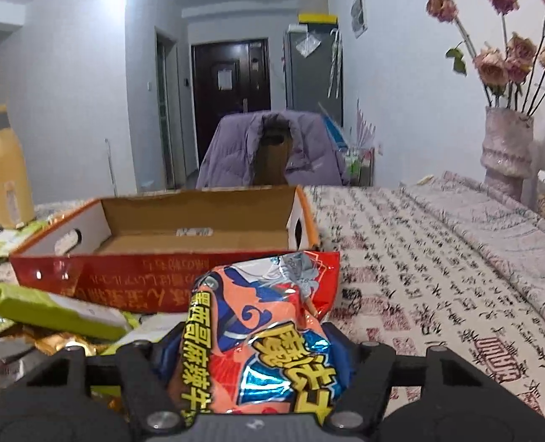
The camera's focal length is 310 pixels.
The distance separating the surface at (153,58) and the surface at (401,244) is roughly 353cm.
The distance between the lens and the tablecloth at (423,279) is 33cm.
From the viewpoint of this photo, the snack bag at (267,329) is 12cm away.
Along the camera's viewing axis, the surface at (112,44) is 227cm out.
The estimated depth of the surface at (485,364) from the camera is 20cm.
In camera coordinates, the surface at (153,58) has a depth of 301cm.
